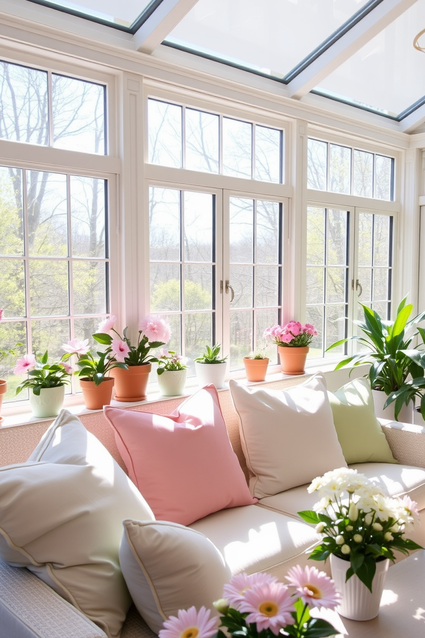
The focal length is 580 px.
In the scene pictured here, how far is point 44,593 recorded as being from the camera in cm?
144

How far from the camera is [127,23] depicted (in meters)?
2.95

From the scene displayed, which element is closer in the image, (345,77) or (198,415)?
(198,415)

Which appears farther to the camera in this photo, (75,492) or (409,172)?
(409,172)

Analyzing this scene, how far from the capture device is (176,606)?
1481mm

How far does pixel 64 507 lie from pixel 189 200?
7.32 ft

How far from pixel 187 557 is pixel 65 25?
7.80 ft

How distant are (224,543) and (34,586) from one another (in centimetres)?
79

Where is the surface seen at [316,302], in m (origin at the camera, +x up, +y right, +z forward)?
(0.12, 0.77, 4.31)

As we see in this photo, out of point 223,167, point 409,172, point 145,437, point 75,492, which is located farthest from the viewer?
point 409,172

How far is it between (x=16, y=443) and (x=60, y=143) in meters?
1.43

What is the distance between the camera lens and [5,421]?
253cm

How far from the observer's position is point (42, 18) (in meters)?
2.63

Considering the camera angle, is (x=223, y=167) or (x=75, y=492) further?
(x=223, y=167)

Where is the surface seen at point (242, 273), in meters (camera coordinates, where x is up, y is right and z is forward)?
(0.29, 0.19, 3.75)

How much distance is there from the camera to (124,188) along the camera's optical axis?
3013 mm

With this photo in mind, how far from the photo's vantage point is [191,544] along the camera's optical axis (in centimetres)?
155

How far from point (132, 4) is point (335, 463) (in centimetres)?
240

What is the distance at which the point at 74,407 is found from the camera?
9.27 ft

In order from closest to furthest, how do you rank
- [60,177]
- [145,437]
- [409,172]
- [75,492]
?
[75,492], [145,437], [60,177], [409,172]

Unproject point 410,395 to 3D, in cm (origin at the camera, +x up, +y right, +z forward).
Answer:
(-49, 127, 372)

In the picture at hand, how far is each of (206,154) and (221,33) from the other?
25.7 inches

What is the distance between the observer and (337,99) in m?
4.23
